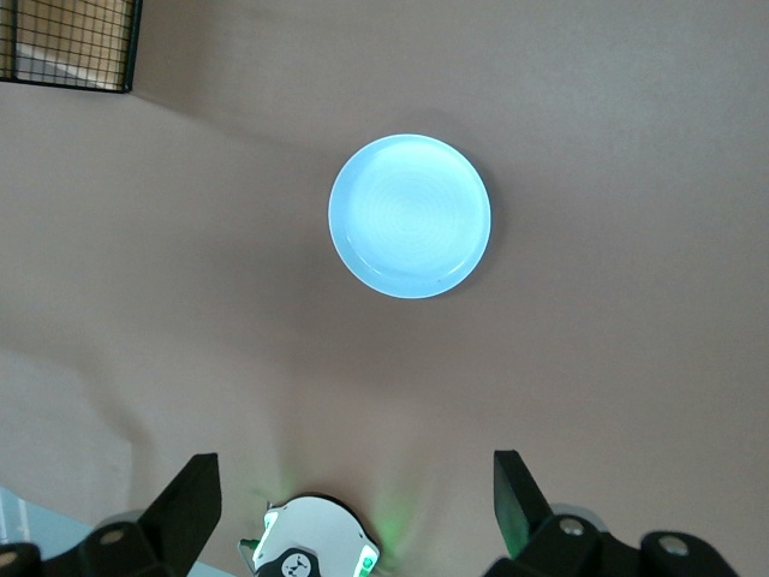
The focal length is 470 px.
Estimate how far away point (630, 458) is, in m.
0.56
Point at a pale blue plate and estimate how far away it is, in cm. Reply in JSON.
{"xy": [410, 210], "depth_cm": 52.8}
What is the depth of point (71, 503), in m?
0.87
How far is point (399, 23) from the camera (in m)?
0.47
